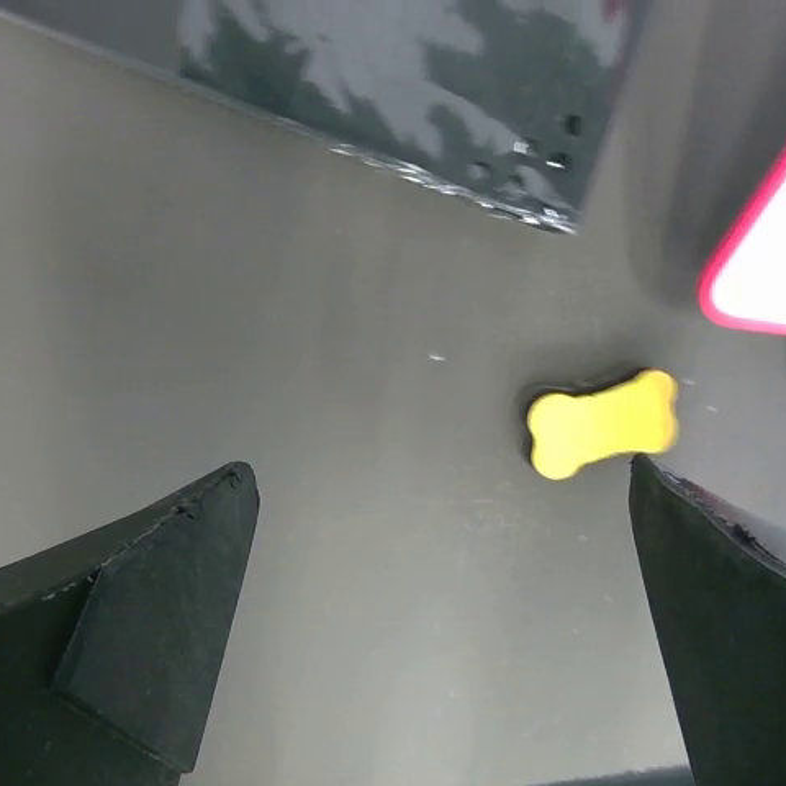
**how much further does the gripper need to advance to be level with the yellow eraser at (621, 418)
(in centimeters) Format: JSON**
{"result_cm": 9.9}

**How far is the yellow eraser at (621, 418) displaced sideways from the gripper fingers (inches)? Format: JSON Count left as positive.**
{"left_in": -3.3}

